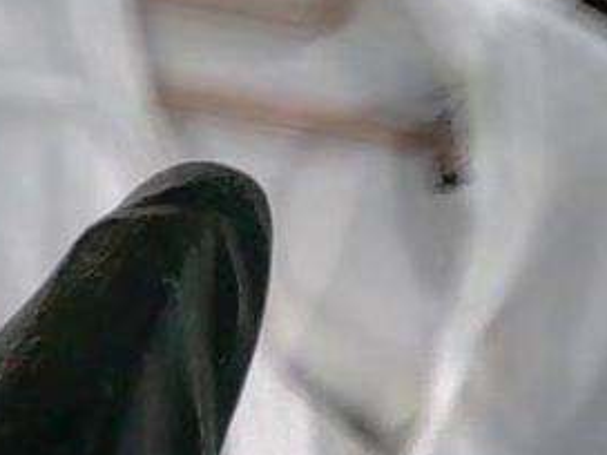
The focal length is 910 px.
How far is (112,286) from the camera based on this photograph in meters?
0.075

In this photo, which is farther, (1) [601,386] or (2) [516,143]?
(1) [601,386]

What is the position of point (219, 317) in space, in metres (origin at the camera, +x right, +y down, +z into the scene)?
(-0.008, 0.009, 0.089)

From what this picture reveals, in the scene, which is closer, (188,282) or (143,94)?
(188,282)

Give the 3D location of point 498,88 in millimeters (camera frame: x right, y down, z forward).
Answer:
(59, -42, 265)

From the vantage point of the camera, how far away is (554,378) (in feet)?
1.097

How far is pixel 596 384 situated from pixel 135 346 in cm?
29.1

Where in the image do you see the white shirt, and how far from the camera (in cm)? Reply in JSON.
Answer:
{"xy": [500, 355], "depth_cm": 33.5}

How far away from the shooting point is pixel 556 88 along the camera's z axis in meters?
0.260

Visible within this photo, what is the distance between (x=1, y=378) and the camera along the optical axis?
0.223 ft

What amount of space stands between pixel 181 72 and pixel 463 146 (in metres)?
0.091

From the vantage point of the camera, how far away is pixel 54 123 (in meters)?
0.294

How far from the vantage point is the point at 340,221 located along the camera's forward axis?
1.055ft

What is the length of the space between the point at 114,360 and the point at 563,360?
0.284 metres

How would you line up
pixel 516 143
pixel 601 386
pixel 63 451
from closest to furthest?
pixel 63 451
pixel 516 143
pixel 601 386

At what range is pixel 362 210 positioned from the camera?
31.7 cm

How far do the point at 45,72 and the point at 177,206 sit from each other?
0.688 ft

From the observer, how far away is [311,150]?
30.3 centimetres
